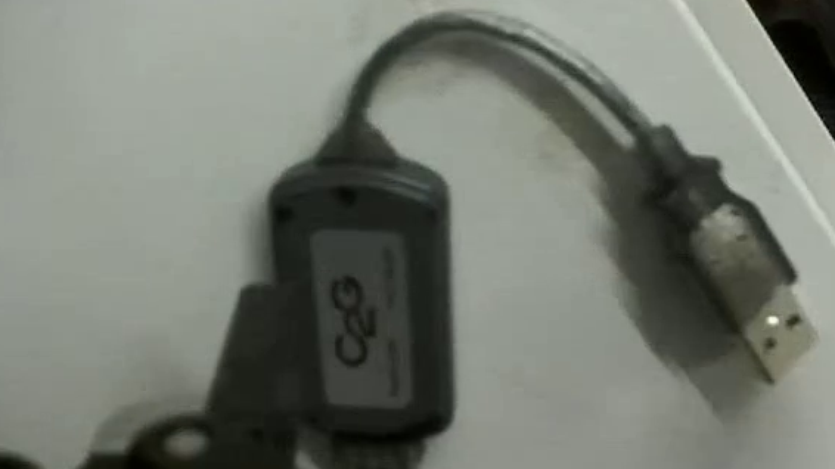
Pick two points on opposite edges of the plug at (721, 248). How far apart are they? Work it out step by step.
True span ~ 1.5 cm
Endpoints: (693, 268), (763, 220)
Apparent span = sqrt((763 - 693)**2 + (268 - 220)**2) = 85 px
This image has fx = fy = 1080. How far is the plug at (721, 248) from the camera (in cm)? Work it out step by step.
Depth = focal length * true span / apparent span = 1080 * 1.5 / 85 = 19.1 cm
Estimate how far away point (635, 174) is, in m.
0.194
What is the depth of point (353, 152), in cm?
18.9
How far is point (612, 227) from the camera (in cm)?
19.8
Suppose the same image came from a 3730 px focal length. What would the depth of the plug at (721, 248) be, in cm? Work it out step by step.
Depth = focal length * true span / apparent span = 3730 * 1.5 / 85 = 65.8 cm
